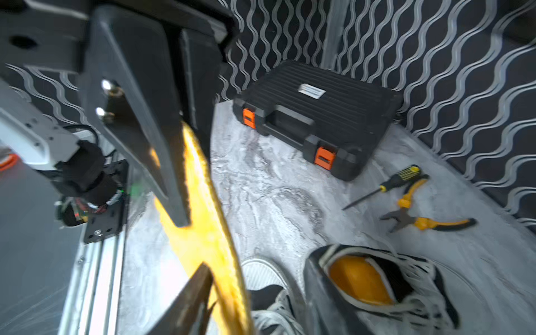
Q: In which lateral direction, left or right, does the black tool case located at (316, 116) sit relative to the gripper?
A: right
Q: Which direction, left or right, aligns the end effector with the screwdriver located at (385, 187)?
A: right
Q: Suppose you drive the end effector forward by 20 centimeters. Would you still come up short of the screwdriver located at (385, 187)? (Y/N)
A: Y
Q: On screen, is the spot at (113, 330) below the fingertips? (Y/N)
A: Y
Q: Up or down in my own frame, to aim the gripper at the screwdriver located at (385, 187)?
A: down
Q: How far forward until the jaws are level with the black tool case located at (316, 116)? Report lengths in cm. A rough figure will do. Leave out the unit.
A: 39
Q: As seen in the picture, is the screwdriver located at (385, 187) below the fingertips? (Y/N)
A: N
